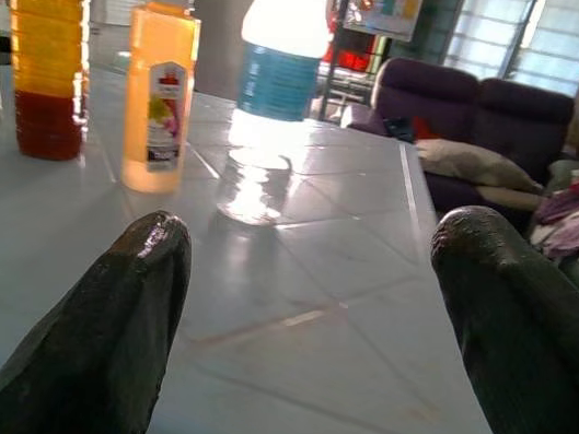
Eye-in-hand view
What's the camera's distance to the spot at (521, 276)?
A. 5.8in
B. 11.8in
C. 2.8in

C.

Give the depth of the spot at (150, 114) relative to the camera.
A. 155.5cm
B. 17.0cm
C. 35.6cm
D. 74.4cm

C.

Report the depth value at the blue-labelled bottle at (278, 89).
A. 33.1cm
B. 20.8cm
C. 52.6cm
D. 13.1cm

A.

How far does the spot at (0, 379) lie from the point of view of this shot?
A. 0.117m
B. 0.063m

B.

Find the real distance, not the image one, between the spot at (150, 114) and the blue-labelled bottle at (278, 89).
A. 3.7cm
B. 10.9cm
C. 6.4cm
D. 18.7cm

B.

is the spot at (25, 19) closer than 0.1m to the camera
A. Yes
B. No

B.

